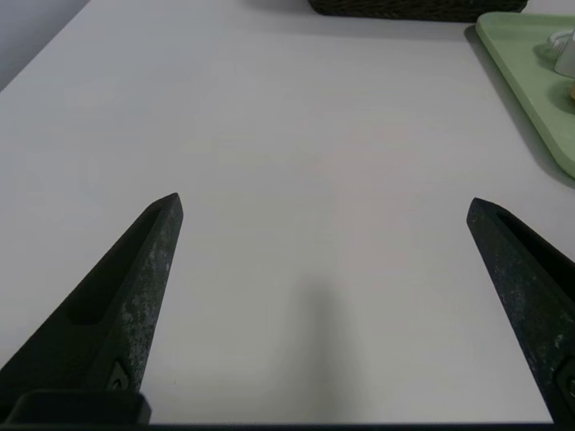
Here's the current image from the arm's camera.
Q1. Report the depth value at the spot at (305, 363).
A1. 17.2 cm

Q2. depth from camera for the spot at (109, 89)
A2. 31.6 cm

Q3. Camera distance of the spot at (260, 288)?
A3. 19.7 cm

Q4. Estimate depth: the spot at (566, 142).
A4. 27.9 cm

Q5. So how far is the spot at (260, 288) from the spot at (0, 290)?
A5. 13.0 cm

